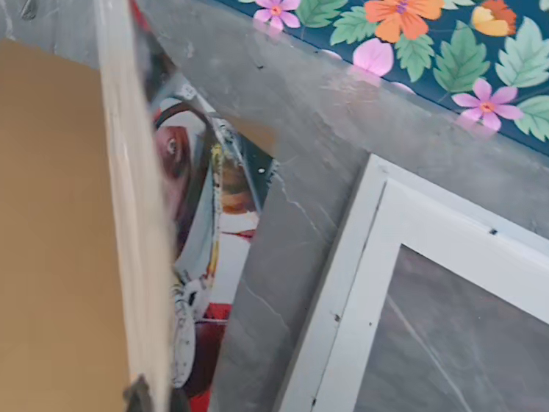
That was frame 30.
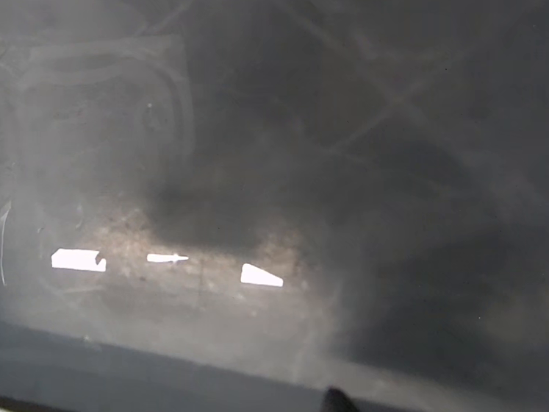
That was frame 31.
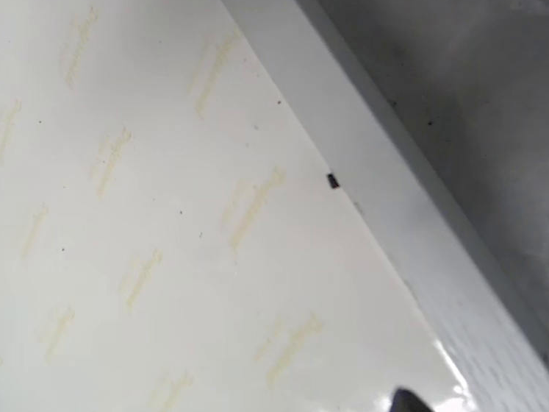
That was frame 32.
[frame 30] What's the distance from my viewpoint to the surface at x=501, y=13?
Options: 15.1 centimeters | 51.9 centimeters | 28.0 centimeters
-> 51.9 centimeters
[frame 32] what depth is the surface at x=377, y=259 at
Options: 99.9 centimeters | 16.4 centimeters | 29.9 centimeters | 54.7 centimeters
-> 16.4 centimeters
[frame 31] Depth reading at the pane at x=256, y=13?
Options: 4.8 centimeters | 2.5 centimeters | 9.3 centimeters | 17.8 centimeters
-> 9.3 centimeters
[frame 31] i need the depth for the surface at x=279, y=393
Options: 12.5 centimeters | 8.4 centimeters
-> 12.5 centimeters
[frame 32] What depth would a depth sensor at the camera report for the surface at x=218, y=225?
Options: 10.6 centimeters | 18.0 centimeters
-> 18.0 centimeters
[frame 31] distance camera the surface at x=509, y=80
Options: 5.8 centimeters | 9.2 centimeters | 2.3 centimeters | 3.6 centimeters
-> 9.2 centimeters
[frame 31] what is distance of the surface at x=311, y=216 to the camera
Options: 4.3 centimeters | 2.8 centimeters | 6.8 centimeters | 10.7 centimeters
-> 10.7 centimeters
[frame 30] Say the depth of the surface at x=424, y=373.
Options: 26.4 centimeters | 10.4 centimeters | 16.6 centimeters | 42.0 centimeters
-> 42.0 centimeters
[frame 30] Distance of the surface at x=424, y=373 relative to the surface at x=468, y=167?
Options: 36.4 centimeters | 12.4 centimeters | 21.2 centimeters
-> 21.2 centimeters
